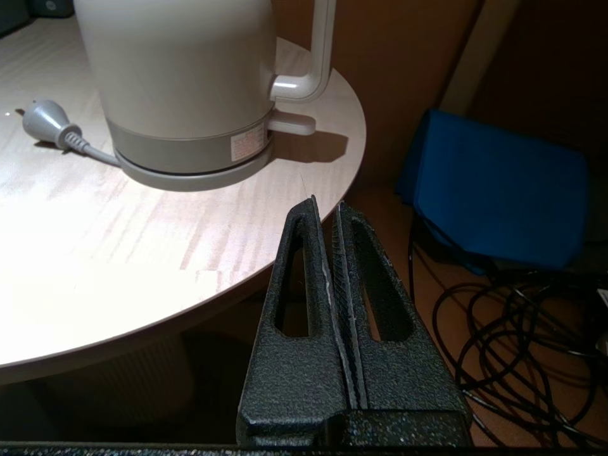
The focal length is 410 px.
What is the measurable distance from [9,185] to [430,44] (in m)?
0.629

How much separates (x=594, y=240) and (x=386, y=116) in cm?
40.4

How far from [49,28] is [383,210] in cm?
58.2

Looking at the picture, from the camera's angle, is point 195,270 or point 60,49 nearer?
point 195,270

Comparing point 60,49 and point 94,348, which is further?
point 60,49

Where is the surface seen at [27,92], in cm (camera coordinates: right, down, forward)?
(-29.0, -14.2, 42.0)

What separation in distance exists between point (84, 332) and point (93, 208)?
0.108 meters

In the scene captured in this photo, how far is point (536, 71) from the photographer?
2.211 feet

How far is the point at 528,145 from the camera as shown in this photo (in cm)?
63.2

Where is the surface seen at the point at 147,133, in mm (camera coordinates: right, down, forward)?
(-109, -65, 280)

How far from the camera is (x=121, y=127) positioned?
11.45 inches

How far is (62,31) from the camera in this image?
0.546 m

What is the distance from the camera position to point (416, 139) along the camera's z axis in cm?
69.9

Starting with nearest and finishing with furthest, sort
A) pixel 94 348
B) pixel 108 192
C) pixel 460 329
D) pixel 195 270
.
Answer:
pixel 94 348 → pixel 195 270 → pixel 108 192 → pixel 460 329

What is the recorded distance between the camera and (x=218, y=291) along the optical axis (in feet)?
0.770

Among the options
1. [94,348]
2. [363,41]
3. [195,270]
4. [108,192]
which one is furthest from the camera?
[363,41]

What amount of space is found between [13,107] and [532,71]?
0.735 meters

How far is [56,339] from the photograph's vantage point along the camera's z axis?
8.26 inches

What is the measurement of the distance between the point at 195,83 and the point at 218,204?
8.4cm

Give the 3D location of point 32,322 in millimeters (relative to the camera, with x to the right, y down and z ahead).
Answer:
(-148, 51, 217)

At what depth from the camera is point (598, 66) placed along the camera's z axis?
649 mm

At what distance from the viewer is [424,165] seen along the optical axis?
64.0cm

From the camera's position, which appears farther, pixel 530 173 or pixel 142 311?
pixel 530 173
